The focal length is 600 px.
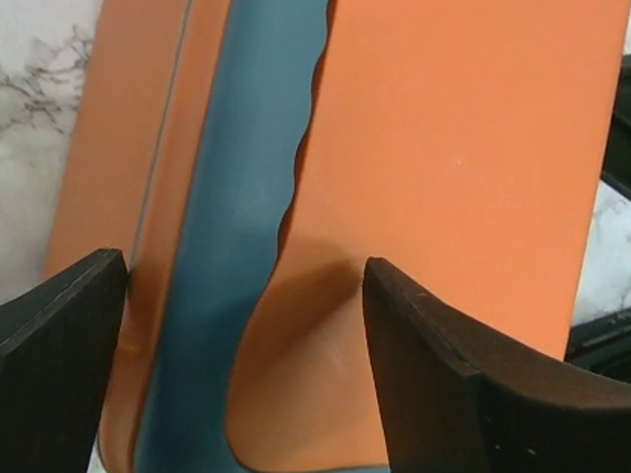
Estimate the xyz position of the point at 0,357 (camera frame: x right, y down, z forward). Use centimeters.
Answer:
(-4.4, 1.7, 8.0)

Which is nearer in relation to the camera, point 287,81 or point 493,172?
point 287,81

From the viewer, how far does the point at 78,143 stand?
0.241 metres

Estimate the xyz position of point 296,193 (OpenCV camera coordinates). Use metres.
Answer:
(-0.005, -0.010, 0.143)

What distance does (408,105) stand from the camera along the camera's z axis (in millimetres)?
160

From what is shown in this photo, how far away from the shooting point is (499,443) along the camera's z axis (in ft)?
0.220

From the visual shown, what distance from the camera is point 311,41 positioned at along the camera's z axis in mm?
140

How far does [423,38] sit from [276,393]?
0.100 meters

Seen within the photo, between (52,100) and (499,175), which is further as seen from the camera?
(52,100)

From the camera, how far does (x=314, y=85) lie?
0.142 meters

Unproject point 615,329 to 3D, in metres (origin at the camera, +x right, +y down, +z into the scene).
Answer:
(0.257, 0.079, 0.539)

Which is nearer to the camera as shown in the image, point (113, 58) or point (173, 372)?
point (173, 372)

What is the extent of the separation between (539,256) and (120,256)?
0.133m

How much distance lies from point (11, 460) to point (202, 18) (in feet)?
0.334

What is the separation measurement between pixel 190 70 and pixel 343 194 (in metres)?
0.049

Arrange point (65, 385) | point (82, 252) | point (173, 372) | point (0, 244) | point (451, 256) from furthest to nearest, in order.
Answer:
point (0, 244) → point (82, 252) → point (451, 256) → point (173, 372) → point (65, 385)

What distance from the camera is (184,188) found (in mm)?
133

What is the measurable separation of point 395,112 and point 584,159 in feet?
0.287

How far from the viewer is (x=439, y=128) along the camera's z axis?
16.7 centimetres

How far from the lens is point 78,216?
216 millimetres

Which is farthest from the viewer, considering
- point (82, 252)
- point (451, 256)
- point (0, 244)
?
point (0, 244)

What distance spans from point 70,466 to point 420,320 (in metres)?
0.070

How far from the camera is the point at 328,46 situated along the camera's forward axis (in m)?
0.142
